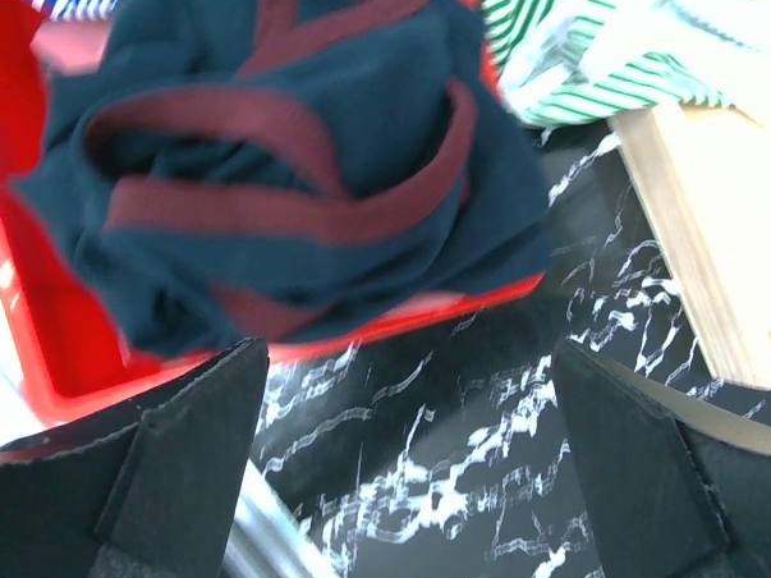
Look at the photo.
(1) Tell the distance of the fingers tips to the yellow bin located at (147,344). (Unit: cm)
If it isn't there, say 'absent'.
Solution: absent
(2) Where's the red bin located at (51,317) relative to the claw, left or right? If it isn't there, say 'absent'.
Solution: Left
